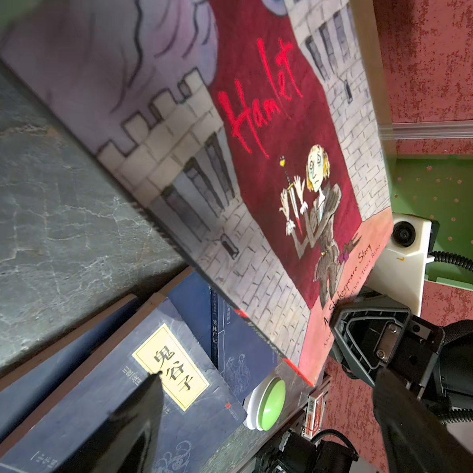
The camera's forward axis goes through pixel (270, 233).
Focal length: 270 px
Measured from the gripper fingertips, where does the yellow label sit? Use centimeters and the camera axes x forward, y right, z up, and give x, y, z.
12.3, -8.9, -4.2
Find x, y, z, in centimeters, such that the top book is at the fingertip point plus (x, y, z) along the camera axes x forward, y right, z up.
-1.1, -1.7, 9.0
